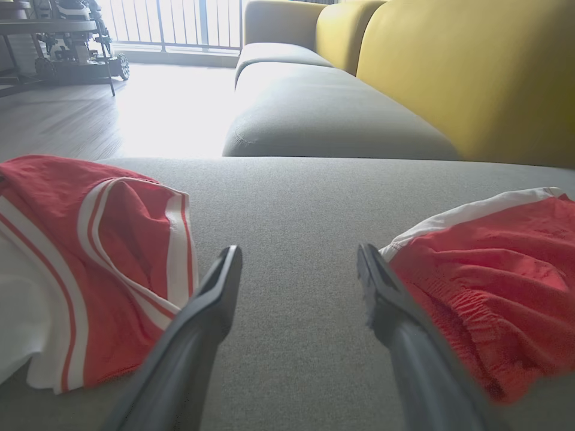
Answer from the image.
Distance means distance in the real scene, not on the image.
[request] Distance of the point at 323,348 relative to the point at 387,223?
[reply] 157 mm or so.
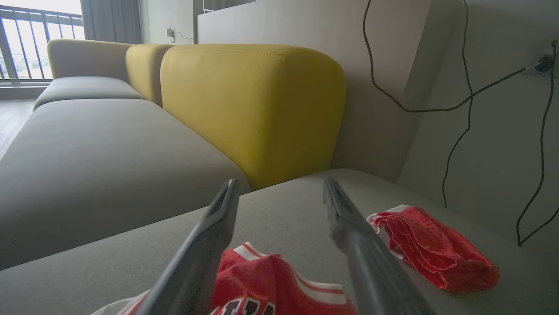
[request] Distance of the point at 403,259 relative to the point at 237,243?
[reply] 235 mm or so.
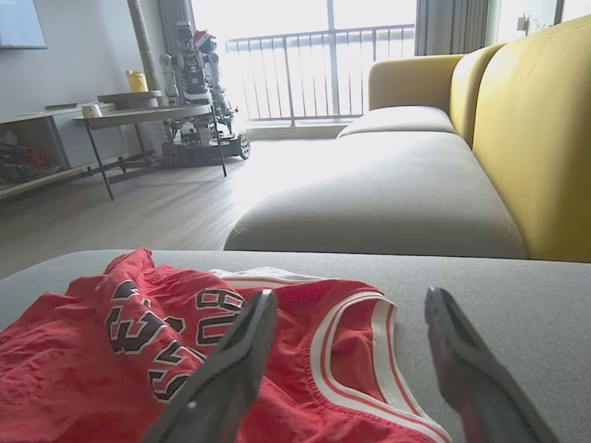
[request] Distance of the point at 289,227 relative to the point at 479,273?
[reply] 381 mm or so.
